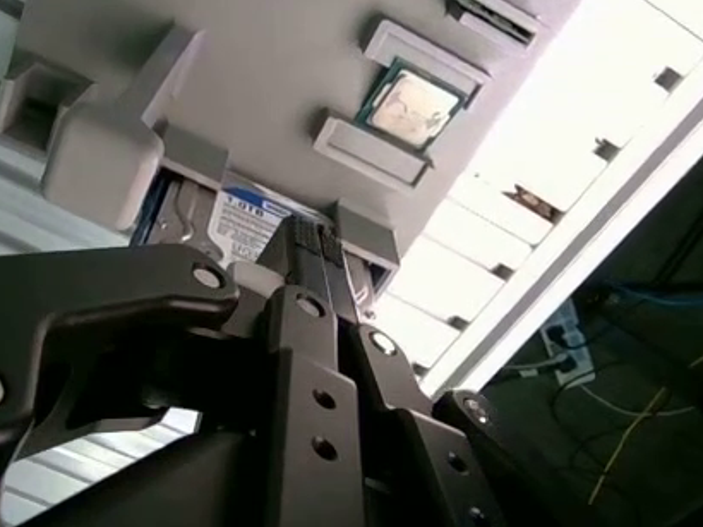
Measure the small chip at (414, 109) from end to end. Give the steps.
Actual span ≈ 3.3 cm
Edges: (381, 93), (444, 125)
Span in pixels = √((444 - 381)² + (125 - 93)²) = 71 px
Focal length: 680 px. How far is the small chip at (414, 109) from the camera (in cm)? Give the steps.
Depth = focal length × actual span / span in pixels = 680 × 3.3 / 71 = 31.6 cm
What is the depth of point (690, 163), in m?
0.329
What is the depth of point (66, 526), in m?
0.067
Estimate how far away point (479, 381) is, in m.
0.408
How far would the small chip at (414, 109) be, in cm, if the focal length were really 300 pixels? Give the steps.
Depth = focal length × actual span / span in pixels = 300 × 3.3 / 71 = 13.9 cm
